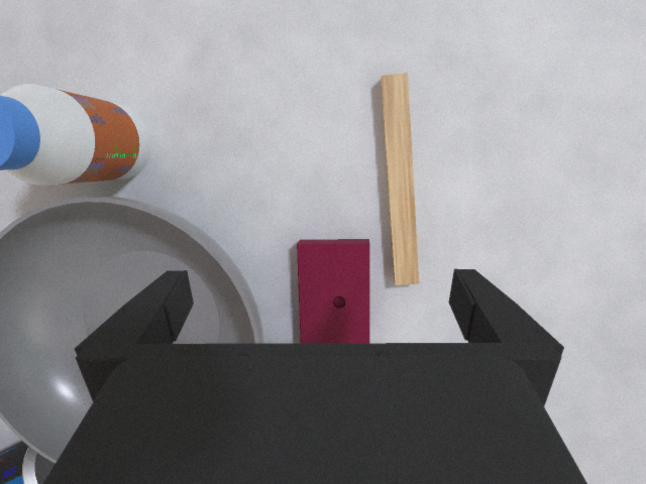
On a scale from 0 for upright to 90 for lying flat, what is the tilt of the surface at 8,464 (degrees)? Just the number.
35

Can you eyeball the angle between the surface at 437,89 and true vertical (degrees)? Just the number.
90

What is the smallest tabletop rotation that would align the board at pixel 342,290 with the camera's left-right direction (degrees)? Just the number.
89

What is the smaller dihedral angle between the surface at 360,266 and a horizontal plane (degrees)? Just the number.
0

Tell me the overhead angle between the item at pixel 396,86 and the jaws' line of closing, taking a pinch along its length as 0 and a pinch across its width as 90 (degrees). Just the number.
85

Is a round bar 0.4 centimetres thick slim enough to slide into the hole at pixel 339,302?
Yes.

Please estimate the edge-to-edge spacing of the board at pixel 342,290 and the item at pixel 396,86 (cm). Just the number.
1.3

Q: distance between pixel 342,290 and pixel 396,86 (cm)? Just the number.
11.8

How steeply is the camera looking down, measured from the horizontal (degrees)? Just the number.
78

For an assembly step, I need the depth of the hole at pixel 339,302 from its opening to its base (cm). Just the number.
0.5

